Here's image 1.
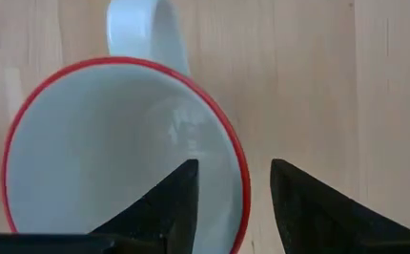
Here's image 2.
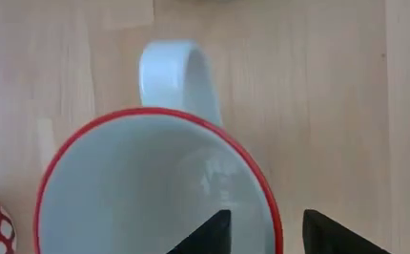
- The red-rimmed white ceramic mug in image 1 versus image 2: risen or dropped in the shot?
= risen
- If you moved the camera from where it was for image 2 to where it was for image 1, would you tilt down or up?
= down
